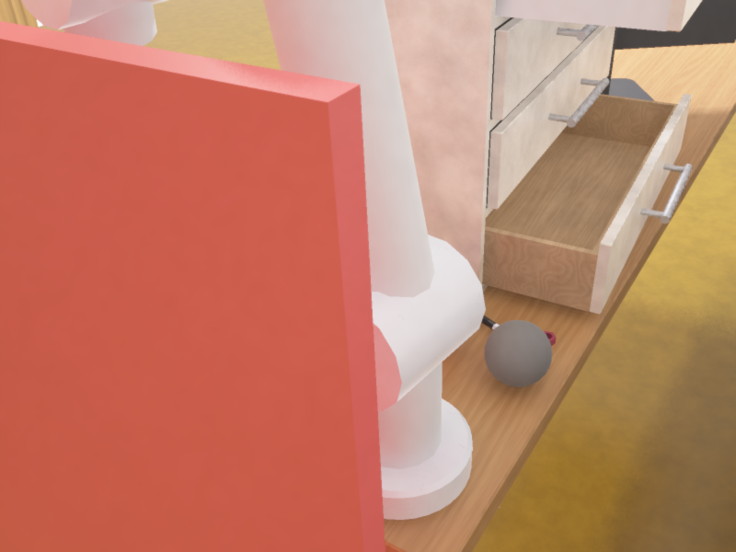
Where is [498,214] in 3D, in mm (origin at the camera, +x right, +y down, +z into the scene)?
(179, -84, 1005)

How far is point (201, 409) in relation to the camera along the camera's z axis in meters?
0.408

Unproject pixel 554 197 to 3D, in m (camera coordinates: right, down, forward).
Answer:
(0.265, -0.112, 1.039)

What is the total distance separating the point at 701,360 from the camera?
6.370ft

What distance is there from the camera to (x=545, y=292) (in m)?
0.835

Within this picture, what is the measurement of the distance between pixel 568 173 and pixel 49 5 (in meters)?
0.767

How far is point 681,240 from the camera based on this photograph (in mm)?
2438

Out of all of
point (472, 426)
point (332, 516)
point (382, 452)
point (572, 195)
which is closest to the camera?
point (332, 516)

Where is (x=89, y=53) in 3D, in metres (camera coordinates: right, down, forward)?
(-0.118, -0.094, 0.311)

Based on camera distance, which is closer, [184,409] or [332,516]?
[332,516]

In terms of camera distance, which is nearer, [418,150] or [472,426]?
[472,426]

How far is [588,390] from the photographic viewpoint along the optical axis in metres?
1.866

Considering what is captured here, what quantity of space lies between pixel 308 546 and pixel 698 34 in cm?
124.3

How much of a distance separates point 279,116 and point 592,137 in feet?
3.394

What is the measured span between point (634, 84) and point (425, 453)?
1.059m

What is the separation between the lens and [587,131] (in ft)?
3.943

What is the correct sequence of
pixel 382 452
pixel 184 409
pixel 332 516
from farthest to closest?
pixel 382 452, pixel 184 409, pixel 332 516

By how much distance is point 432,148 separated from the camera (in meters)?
0.790

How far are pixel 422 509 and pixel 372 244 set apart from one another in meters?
0.241

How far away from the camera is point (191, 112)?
0.953ft

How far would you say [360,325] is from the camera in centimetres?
31.4

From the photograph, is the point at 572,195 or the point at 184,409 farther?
the point at 572,195

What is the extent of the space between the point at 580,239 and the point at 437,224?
0.220m
